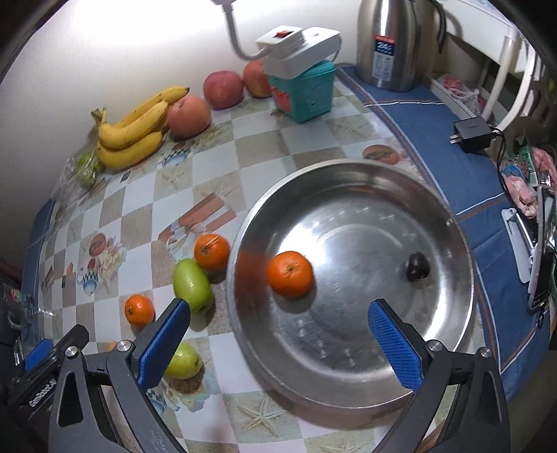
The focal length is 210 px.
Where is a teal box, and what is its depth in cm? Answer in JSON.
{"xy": [304, 96], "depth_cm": 23.1}
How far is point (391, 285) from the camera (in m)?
0.178
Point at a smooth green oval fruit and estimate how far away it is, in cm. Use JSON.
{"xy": [186, 362], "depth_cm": 15.0}
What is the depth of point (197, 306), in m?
0.171
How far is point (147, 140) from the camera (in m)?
0.281
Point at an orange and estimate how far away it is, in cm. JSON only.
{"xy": [289, 271], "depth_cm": 16.6}
